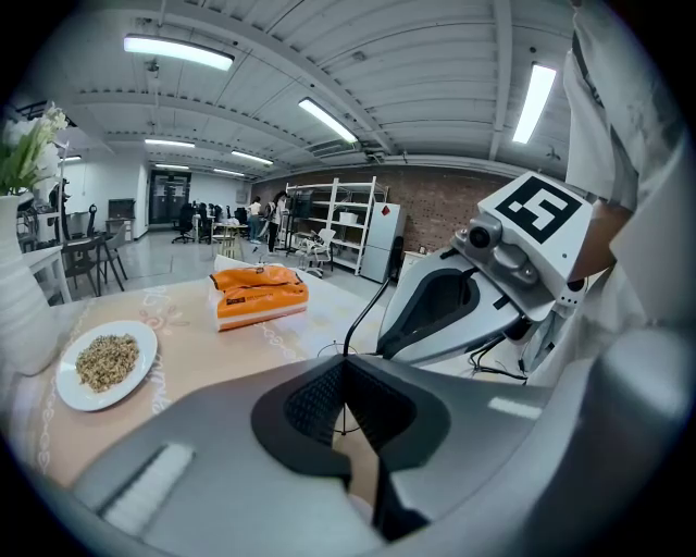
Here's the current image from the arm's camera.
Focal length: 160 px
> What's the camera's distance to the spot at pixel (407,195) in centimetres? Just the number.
314.4
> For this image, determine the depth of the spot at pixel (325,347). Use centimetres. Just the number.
22.5
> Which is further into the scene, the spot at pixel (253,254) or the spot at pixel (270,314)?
spot at pixel (253,254)
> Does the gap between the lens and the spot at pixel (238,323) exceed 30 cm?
No.
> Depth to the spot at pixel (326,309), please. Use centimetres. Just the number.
33.1
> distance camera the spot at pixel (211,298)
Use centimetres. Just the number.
20.2
